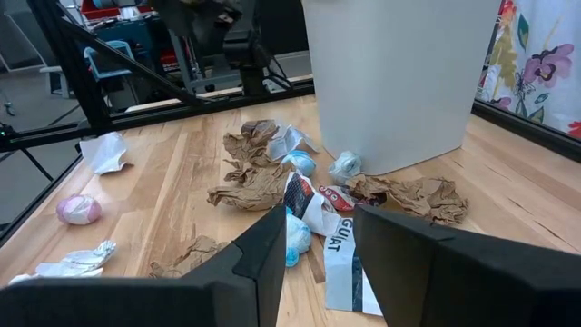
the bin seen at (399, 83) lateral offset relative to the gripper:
right 11.0 centimetres
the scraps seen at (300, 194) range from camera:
32.8 centimetres
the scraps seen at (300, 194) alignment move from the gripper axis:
left 0.2 centimetres, down 9.0 centimetres
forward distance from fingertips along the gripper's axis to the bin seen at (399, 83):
24.4 centimetres
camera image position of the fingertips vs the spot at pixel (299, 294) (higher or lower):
higher
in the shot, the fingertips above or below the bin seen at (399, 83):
below
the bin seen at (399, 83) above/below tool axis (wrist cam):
up 2.7 centimetres
